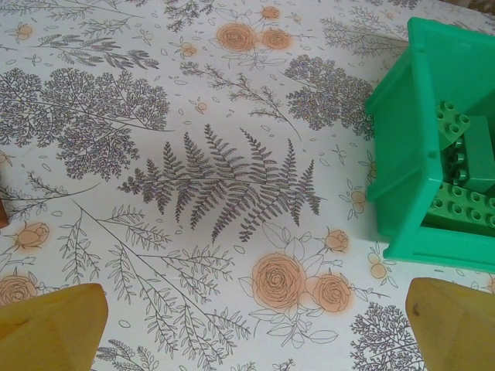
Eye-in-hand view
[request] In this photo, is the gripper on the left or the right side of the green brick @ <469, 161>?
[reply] left
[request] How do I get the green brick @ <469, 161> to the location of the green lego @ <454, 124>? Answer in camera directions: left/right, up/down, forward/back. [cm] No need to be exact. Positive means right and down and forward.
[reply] -1, -3, 0
